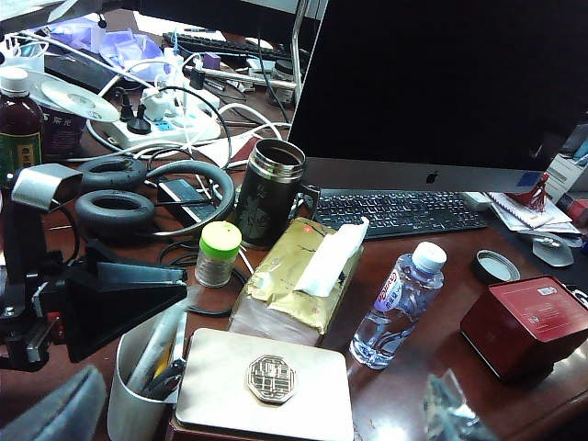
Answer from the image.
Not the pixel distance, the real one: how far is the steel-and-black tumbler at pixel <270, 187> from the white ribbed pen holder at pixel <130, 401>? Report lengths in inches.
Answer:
13.1 in
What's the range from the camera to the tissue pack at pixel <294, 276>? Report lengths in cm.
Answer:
49.1 cm
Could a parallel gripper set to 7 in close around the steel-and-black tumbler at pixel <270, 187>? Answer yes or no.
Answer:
yes
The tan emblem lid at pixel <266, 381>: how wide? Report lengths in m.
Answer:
0.043 m
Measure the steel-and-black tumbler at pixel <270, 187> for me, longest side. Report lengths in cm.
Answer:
17.0 cm
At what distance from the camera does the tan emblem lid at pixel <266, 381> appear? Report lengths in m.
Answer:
0.372 m
